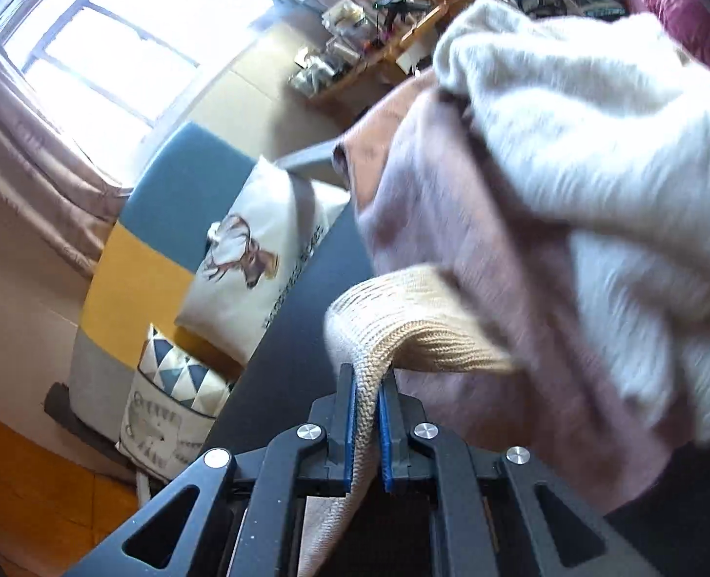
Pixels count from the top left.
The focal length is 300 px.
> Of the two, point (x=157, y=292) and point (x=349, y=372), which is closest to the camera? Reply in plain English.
In this photo, of point (x=157, y=292) and point (x=349, y=372), the one closer to the camera is point (x=349, y=372).
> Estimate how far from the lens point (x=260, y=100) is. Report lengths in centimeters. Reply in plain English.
In this image, the depth of point (x=260, y=100) is roughly 98.0cm.
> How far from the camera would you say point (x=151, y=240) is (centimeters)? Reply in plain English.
By my estimate, point (x=151, y=240) is 72.5cm from the camera.
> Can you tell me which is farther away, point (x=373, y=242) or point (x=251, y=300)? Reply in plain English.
Of the pair point (x=373, y=242) and point (x=251, y=300), the one farther out is point (x=251, y=300).
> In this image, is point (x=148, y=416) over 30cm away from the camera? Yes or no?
Yes.
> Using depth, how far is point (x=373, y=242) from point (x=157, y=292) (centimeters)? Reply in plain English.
From point (x=373, y=242) to point (x=157, y=292) it is 77.5cm.
